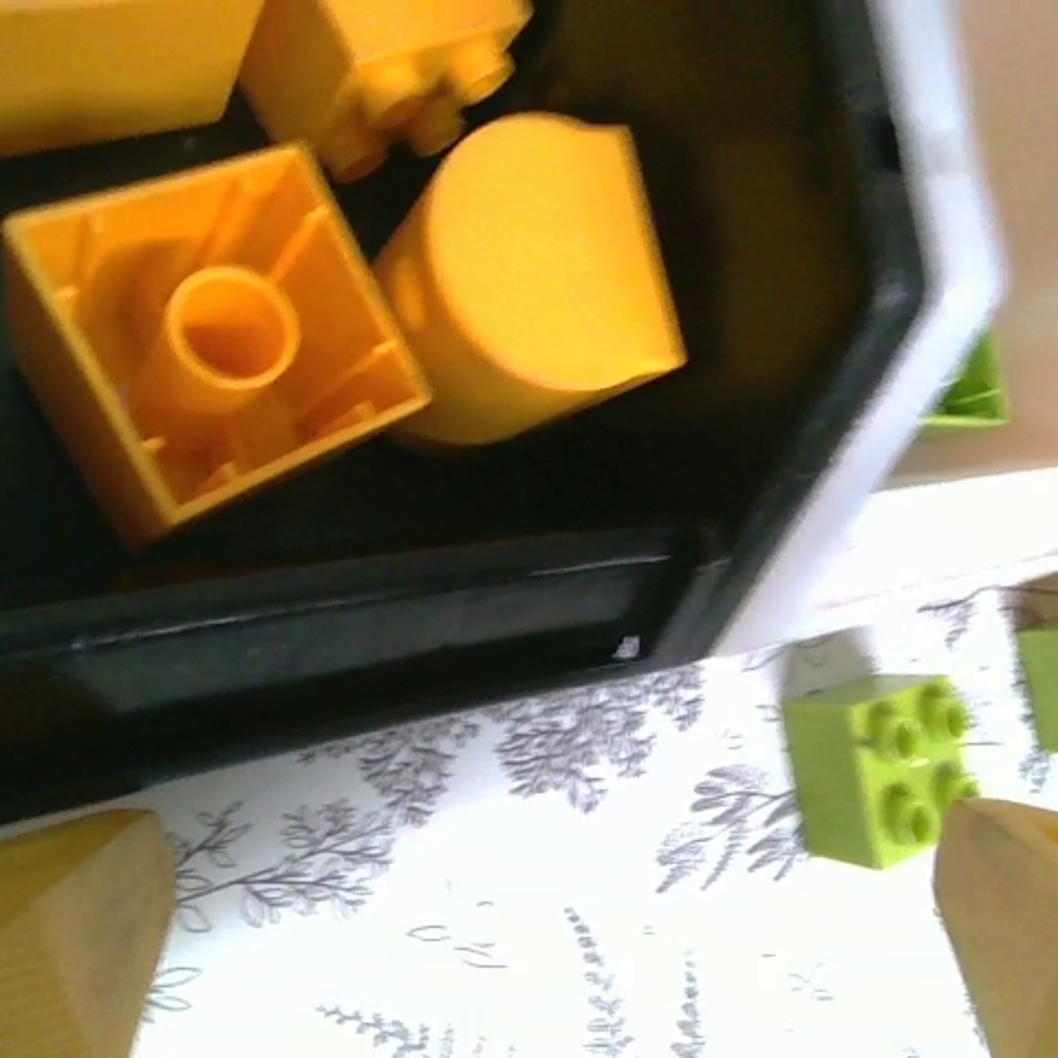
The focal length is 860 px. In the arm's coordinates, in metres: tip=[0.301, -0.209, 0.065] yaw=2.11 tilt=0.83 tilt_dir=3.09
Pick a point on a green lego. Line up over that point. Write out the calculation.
Green lego: pixel (884, 761)
Spot straight below the gripper: (390, 805)
Offset right in the image ≈ 0.092 m
Offset up in the image ≈ 0.003 m
Image right, in the arm's axes = (cos(yaw), sin(yaw)) = (cos(2.11), sin(2.11)) = (-0.513, 0.858)
Image up, in the arm's axes = (-sin(yaw), cos(yaw)) = (-0.858, -0.513)
Move = offset right × image right + offset up × image up = 0.092 × (-0.513, 0.858) + 0.003 × (-0.858, -0.513) = (-0.050, 0.077) m
Target = tip + move = (0.301, -0.209) + (-0.050, 0.077) = (0.251, -0.132) m
Distance to move = √((-0.050)² + 0.077²) = 0.092 m
Lined up already (within 0.02 m)? 0.092 ≥ 0.02, so no
